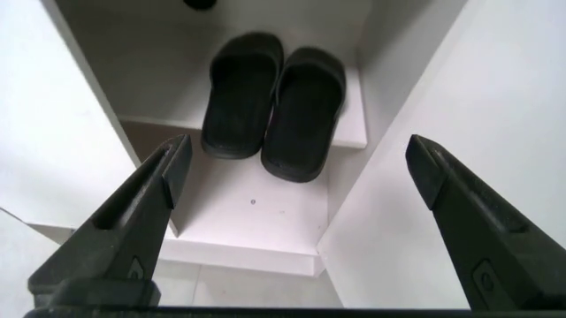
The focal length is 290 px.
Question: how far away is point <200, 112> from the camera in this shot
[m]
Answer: Roughly 0.33 m.

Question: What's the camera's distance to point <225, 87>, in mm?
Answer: It's 339 mm away.

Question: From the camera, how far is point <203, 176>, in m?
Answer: Roughly 0.51 m.

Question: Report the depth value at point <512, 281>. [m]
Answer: About 0.07 m from the camera.

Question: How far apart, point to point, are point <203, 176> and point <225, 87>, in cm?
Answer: ~22 cm

